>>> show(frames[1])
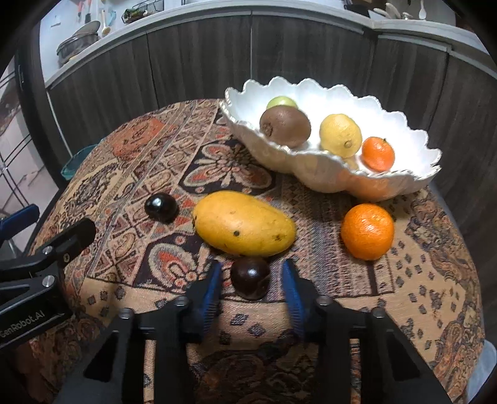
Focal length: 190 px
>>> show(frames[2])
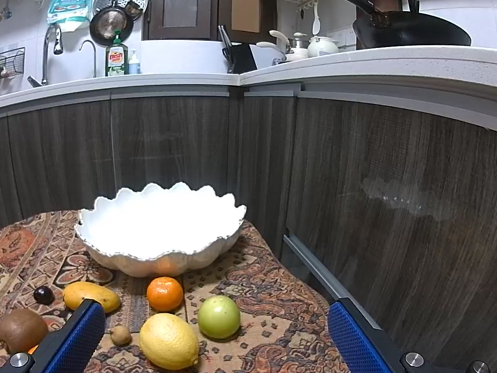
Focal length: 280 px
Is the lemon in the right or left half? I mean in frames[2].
left
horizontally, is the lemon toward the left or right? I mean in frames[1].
right
